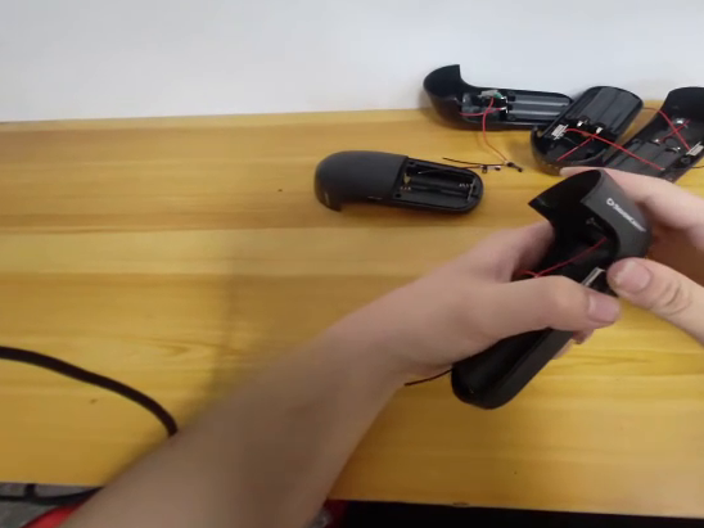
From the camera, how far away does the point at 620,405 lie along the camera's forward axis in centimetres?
21.8

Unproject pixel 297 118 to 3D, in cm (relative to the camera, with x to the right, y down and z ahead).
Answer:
(-5.4, -19.4, 42.9)

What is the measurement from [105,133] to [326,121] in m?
0.226

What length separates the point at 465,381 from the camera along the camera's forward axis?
0.170 metres

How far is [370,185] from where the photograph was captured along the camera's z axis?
316 mm

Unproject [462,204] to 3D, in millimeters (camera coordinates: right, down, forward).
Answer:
(81, -60, 304)

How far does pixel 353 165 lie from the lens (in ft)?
1.047

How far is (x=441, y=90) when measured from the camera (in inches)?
12.93

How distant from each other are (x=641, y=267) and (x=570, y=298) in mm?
32

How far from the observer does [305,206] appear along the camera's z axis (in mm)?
376

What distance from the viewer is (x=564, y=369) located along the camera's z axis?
0.774ft

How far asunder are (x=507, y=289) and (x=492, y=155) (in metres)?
0.246

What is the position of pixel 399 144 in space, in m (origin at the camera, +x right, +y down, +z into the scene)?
(0.040, -0.145, 0.371)

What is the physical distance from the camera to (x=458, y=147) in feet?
1.146

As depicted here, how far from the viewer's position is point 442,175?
12.76 inches
